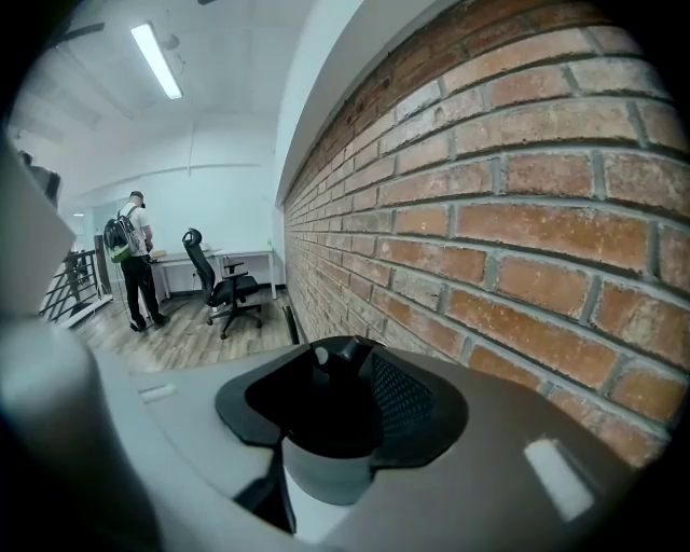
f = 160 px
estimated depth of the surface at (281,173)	1007 millimetres
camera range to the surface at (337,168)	518 millimetres
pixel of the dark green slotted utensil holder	Can't see any dark green slotted utensil holder
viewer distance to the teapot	Can't see any teapot
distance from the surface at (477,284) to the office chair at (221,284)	2059 millimetres
